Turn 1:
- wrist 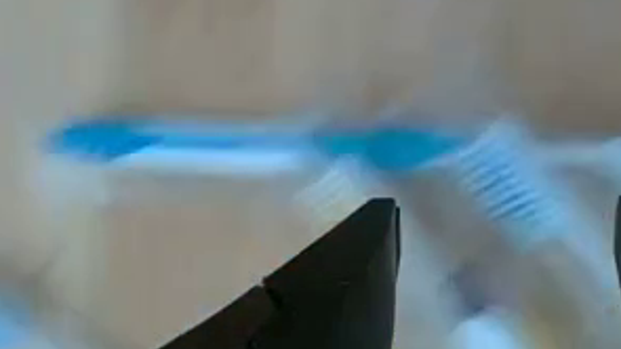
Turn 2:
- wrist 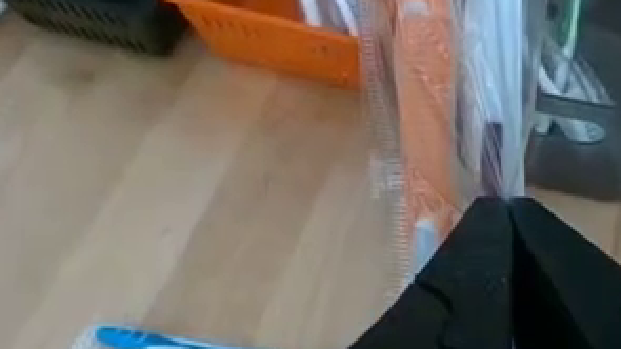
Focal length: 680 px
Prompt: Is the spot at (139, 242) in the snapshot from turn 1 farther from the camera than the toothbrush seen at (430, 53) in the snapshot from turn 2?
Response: Yes.

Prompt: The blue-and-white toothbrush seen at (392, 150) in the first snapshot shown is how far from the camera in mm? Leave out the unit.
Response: 185

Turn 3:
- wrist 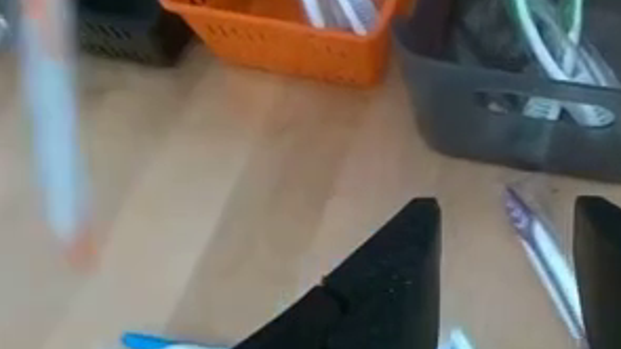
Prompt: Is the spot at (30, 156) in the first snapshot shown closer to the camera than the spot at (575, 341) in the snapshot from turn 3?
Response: Yes.

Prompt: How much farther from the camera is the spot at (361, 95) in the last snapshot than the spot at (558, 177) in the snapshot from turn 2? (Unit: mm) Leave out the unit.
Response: 55

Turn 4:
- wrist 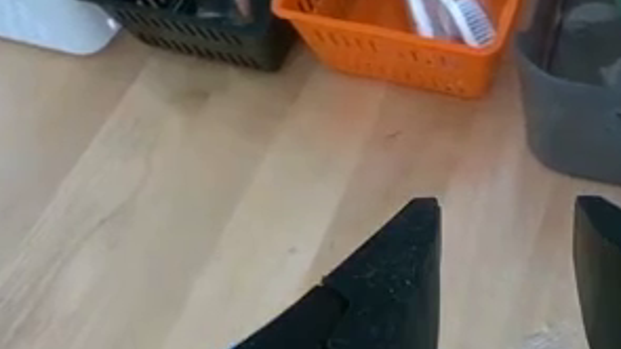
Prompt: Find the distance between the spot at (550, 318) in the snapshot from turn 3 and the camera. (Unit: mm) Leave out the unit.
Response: 282

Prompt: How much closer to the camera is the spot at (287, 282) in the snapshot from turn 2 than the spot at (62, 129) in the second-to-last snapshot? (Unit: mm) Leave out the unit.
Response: 68

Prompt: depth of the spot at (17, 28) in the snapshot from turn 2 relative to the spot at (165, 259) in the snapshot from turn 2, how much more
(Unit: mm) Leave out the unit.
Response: 86

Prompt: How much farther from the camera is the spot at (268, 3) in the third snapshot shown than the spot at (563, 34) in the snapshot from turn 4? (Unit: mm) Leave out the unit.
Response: 54

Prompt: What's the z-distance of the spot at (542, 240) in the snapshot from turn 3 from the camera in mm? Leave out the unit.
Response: 299

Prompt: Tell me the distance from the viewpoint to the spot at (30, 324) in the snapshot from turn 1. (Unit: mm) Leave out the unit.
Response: 235

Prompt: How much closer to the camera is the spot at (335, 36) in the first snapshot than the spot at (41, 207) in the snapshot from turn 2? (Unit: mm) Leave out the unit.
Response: 166

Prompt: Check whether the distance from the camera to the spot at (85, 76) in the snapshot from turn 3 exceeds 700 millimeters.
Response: No.

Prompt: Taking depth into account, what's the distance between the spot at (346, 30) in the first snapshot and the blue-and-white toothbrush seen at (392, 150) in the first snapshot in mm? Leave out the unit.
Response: 35

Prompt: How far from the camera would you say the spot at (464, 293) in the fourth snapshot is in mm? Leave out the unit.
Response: 293

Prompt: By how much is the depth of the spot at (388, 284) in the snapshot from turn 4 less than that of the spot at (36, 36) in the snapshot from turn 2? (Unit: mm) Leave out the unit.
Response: 331

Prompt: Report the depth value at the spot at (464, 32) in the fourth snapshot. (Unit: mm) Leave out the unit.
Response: 323

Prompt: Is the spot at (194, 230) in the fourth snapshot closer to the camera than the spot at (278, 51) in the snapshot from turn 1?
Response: No.

